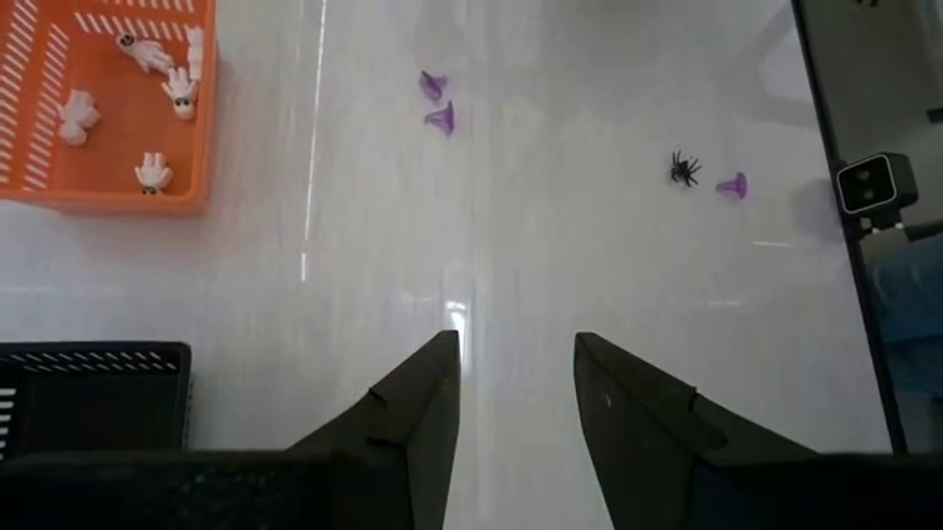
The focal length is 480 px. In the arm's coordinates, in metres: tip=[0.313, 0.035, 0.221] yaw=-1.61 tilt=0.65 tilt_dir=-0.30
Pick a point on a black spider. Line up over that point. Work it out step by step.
Black spider: pixel (685, 168)
Going straight down, the gripper lands at: (425, 388)
Gap right in the picture ≈ 0.219 m
Gap up in the picture ≈ 0.187 m
Picture right, in the arm's axes = (cos(yaw), sin(yaw)) = (cos(-1.61), sin(-1.61)) = (-0.039, -0.999)
Picture up, in the arm's axes = (-sin(yaw), cos(yaw)) = (0.999, -0.039)
Move = gap right * picture right + gap up * picture up = 0.219 * (-0.039, -0.999) + 0.187 * (0.999, -0.039) = (0.178, -0.226) m
Goal = tip + move = (0.313, 0.035) + (0.178, -0.226) = (0.491, -0.191) m
Distance to move = sqrt(0.178^2 + (-0.226)^2) = 0.288 m
Already lined up (within 0.02 m)? 0.288 >= 0.02, so no
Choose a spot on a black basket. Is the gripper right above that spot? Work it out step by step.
Black basket: pixel (93, 395)
Going straight down, the gripper lands at: (425, 388)
Gap right in the picture ≈ -0.195 m
Gap up in the picture ≈ -0.007 m
Picture right, in the arm's axes = (cos(yaw), sin(yaw)) = (cos(-1.61), sin(-1.61)) = (-0.039, -0.999)
Picture up, in the arm's axes = (-sin(yaw), cos(yaw)) = (0.999, -0.039)
Move = gap right * picture right + gap up * picture up = -0.195 * (-0.039, -0.999) + (-0.007) * (0.999, -0.039) = (0.001, 0.195) m
Goal = tip + move = (0.313, 0.035) + (0.001, 0.195) = (0.314, 0.230) m
Distance to move = sqrt(0.001^2 + 0.195^2) = 0.195 m
Lined up (within 0.02 m)? 0.195 >= 0.02, so no
